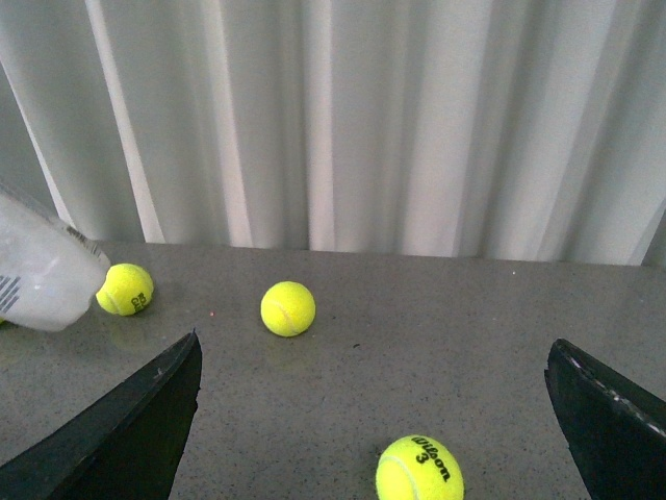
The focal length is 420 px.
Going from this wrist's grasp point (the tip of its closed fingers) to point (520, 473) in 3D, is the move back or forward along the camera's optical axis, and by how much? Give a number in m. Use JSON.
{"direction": "forward", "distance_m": 0.262}

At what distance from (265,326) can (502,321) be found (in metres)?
0.313

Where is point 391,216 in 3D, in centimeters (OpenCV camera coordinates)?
(9.7, -6.5, 69.1)

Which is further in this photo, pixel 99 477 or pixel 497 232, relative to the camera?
pixel 497 232

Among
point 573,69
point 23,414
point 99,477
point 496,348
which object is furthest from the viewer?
point 573,69

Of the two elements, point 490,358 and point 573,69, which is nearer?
point 490,358

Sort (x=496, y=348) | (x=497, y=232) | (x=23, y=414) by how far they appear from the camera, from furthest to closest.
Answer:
(x=497, y=232), (x=496, y=348), (x=23, y=414)

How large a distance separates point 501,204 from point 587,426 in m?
0.635

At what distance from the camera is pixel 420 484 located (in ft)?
0.957

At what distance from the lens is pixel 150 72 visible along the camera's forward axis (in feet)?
1.889

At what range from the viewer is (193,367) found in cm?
9.3

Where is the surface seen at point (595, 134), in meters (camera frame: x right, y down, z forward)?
(0.383, -0.175, 0.599)

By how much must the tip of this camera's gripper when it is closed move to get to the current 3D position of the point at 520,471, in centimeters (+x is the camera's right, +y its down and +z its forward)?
(15.8, 16.9, 26.4)

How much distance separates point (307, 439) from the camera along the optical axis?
39.2 cm

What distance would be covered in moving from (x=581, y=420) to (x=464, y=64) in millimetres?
555

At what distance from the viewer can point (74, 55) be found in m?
0.579

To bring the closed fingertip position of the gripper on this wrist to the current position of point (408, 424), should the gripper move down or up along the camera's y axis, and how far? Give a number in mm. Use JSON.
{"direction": "down", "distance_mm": 144}

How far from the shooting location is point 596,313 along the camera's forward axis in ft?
1.879

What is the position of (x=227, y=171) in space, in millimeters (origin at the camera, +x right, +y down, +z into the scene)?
(-165, -130, 644)

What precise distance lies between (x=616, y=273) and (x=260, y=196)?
0.586 metres

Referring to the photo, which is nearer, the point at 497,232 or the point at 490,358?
the point at 490,358

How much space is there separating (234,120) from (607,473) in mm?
594

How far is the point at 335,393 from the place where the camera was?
440mm

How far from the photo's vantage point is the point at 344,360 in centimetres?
48.2

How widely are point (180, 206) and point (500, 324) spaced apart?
20.93 inches

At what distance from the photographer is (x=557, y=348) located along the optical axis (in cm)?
9.6

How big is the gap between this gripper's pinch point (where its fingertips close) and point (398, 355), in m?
0.409
